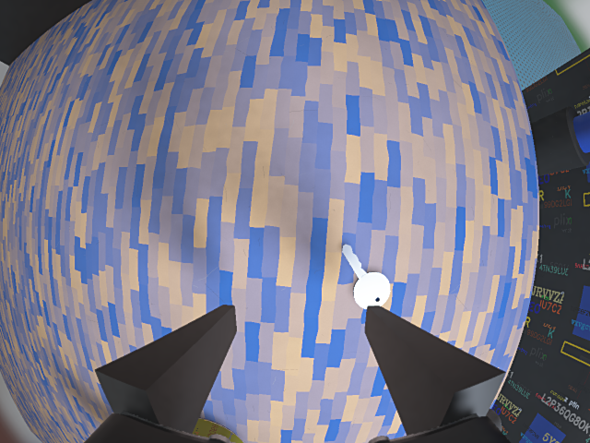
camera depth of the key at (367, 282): 16.0 centimetres
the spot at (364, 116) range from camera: 16.5 centimetres
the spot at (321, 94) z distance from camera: 16.6 centimetres
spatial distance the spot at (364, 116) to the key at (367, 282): 12.4 centimetres
